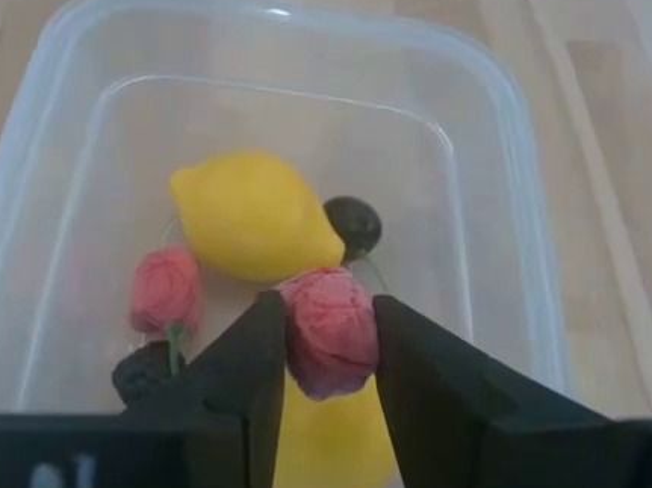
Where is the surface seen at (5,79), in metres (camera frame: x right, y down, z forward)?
(-0.139, -0.072, 0.200)

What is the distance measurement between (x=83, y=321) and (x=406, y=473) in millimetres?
134

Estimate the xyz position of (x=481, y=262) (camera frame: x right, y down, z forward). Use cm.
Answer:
(6.6, 0.8, 21.8)

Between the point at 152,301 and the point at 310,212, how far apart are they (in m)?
0.06

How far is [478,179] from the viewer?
0.23m

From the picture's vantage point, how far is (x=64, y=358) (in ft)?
0.54

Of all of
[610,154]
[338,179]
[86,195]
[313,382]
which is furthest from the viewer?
[610,154]

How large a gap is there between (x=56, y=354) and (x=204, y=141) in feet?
0.35

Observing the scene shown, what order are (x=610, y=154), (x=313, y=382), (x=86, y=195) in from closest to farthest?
(x=313, y=382)
(x=86, y=195)
(x=610, y=154)

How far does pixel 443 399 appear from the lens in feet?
0.24

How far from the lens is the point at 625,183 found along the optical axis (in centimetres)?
24.9

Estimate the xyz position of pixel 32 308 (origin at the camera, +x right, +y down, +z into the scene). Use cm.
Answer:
(-10.8, 2.4, 17.0)

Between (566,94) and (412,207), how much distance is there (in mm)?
112

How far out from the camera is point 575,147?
9.99 inches

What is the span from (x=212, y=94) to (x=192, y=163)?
41 mm

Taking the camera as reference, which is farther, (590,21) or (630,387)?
(590,21)

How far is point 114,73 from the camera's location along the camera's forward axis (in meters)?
0.21

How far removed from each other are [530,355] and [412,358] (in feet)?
0.45

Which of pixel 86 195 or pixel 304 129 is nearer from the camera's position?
pixel 86 195

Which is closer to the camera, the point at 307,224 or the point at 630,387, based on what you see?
the point at 307,224

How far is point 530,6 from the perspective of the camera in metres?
0.29

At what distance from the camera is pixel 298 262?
16.1cm

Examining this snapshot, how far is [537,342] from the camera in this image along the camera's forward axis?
0.21m
